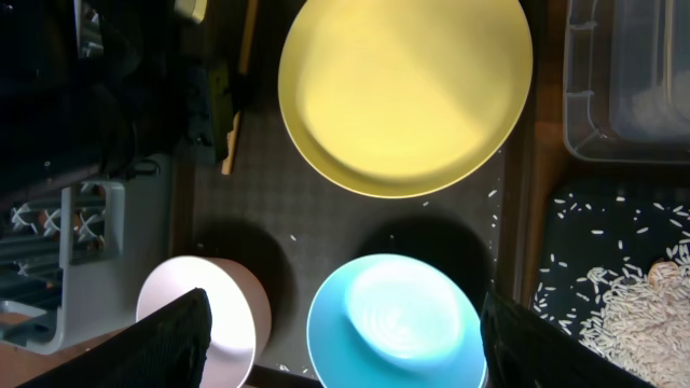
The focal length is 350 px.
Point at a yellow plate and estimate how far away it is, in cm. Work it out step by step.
Location: (405, 74)
Opposite edges: (280, 99), (525, 99)
Span in the image = 525 − 280 = 245 px
Physical span ≈ 18.1 cm
Distance = focal length × physical span ÷ span in the image = 350 × 18.1 ÷ 245 = 25.9 cm
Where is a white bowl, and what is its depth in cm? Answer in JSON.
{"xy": [185, 279], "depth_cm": 31.0}
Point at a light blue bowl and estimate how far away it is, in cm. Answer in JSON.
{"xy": [394, 335], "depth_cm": 27.5}
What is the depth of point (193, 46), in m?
0.331
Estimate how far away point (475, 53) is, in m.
0.254
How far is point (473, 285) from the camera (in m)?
0.257
